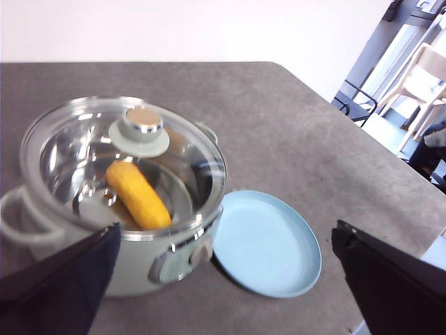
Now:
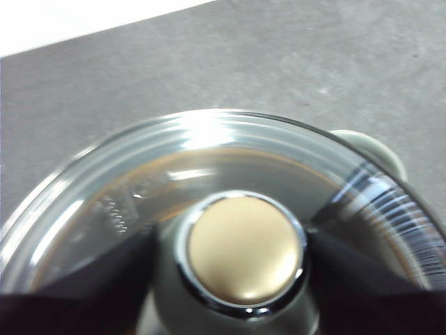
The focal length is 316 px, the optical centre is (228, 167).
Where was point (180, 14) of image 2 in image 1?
[116, 64]
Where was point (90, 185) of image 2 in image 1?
[75, 116]
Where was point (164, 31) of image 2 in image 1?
[103, 71]
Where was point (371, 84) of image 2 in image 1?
[229, 125]
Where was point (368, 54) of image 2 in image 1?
[231, 110]
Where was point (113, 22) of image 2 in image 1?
[67, 58]
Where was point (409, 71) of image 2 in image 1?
[251, 123]
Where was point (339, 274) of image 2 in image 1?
on the gripper
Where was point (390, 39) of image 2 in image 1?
[245, 105]
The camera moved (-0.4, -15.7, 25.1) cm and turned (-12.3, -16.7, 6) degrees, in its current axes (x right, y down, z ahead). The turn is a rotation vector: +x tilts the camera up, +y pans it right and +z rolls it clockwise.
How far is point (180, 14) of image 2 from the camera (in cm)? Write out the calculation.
In image 1: (116, 64)
Lens distortion: small
Corrected for the turn = (116, 64) rotated by (12.3, 16.7, -6) degrees = (193, 0)
Parallax in y = 0 - 14 = -14 px
Pixels from centre = 0 - 167 = -167 px
Depth = (focal length * move down - pixels from centre * move ahead) / parallax = (316 * (-15.7) - (-167) * 25.1) / (-14) = (-4961.2 - (-4191.7)) / (-14) = -769.5 / (-14) = 55.0 cm
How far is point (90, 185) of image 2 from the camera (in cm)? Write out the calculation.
In image 1: (75, 116)
Lens distortion: small
Corrected for the turn = (75, 116) rotated by (12.3, 16.7, -6) degrees = (165, 62)
Parallax in y = 62 - 185 = -123 px
Pixels from centre = 62 - 167 = -105 px
Depth = (focal length * move down - pixels from centre * move ahead) / parallax = (316 * (-15.7) - (-105) * 25.1) / (-123) = (-4961.2 - (-2635.5)) / (-123) = -2325.7 / (-123) = 18.9 cm
